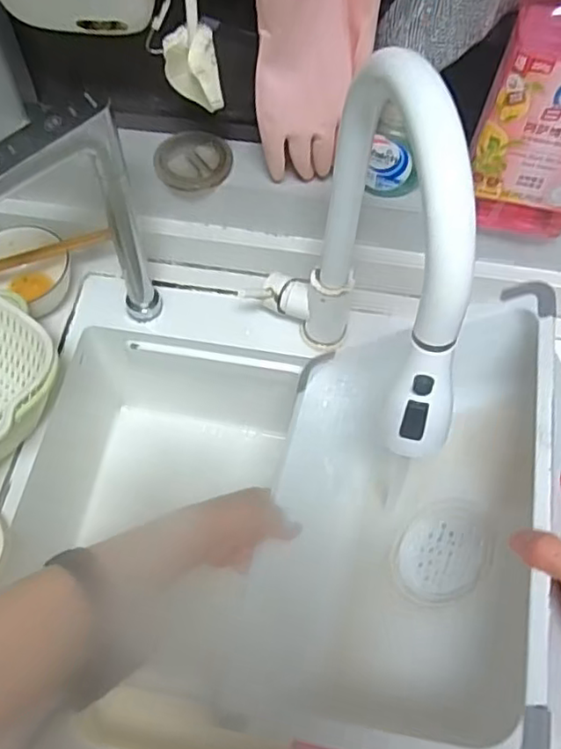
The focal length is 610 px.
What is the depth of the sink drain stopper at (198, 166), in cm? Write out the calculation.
Edge pixels: (153, 162), (233, 162)
Actual size ≈ 8.6 cm
Size in the image = 233 − 153 = 80 px
Depth = focal length × actual size / size in the image = 610 × 8.6 / 80 = 65.6 cm
